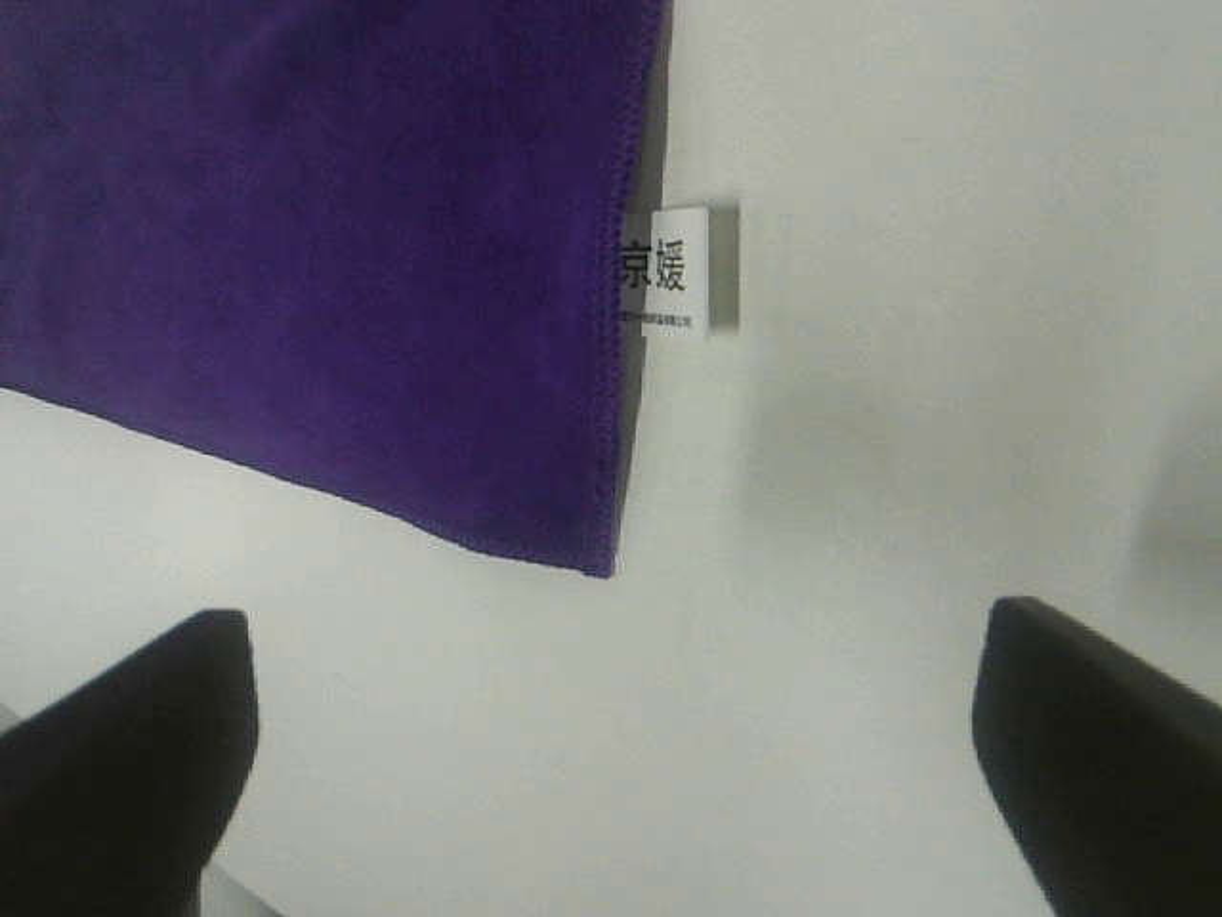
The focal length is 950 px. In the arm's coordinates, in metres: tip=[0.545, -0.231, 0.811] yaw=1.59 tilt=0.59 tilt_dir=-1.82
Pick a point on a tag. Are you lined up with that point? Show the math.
Tag: at (678, 268)
Where the gripper would land: (795, 536)
Offset right in the image ≈ -0.022 m
Offset up in the image ≈ 0.047 m
Image right, in the arm's axes = (cos(yaw), sin(yaw)) = (cos(1.59), sin(1.59)) = (-0.019, 1.000)
Image up, in the arm's axes = (-sin(yaw), cos(yaw)) = (-1.000, -0.019)
Move = offset right * image right + offset up * image up = -0.022 * (-0.019, 1.000) + 0.047 * (-1.000, -0.019) = (-0.047, -0.023) m
Target = tip + move = (0.545, -0.231) + (-0.047, -0.023) = (0.498, -0.254) m
Distance to move = sqrt((-0.047)^2 + (-0.023)^2) = 0.052 m
Lined up (within 0.02 m)? 0.052 >= 0.02, so no
